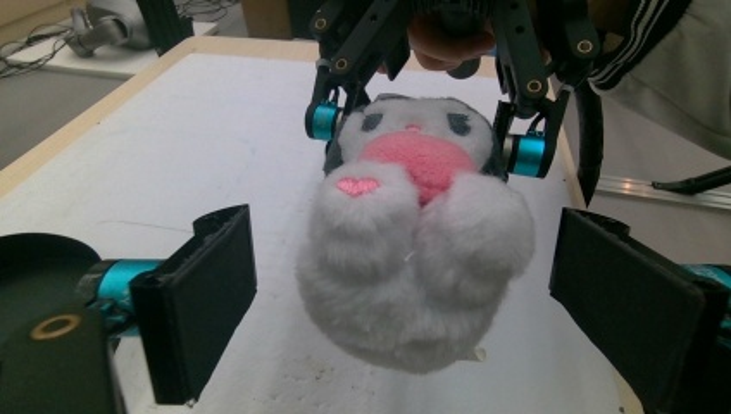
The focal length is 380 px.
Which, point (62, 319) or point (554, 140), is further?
point (554, 140)

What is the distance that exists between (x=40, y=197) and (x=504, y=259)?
419mm

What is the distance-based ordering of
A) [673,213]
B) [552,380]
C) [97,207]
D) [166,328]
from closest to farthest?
[166,328] → [552,380] → [97,207] → [673,213]

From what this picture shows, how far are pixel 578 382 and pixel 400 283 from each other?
0.210 meters

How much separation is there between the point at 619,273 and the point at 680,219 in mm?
1487

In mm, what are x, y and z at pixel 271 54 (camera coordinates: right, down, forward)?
(-147, -238, 582)

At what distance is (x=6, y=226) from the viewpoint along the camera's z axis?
0.313m

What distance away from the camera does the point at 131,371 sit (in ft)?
0.746

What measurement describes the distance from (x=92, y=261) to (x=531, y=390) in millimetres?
308

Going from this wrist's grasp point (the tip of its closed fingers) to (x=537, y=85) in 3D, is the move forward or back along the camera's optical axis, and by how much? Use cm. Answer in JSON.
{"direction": "forward", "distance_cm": 2.2}

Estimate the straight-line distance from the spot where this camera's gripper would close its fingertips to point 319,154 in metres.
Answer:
0.276

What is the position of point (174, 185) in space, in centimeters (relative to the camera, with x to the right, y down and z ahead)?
(-17.8, -2.0, 34.8)

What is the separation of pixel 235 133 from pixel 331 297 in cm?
36.9

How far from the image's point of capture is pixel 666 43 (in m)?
0.219

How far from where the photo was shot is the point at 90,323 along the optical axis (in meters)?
0.064

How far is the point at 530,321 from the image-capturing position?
24.9 centimetres

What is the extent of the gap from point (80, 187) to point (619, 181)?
1532mm

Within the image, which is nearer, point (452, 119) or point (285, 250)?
point (452, 119)

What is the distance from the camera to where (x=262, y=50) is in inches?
23.44

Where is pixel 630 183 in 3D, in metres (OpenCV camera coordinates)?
(0.942, -0.082, 1.323)

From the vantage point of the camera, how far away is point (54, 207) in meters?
0.329

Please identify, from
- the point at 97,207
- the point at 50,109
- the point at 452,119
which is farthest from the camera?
the point at 50,109

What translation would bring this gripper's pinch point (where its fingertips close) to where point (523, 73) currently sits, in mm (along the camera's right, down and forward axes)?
(48, -56, 23)

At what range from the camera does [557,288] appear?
0.316 feet

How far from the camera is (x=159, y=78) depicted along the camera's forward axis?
0.497 meters

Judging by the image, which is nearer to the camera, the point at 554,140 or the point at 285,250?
the point at 554,140

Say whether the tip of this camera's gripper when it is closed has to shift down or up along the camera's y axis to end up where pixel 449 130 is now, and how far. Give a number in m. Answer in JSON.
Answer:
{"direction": "up", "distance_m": 0.032}
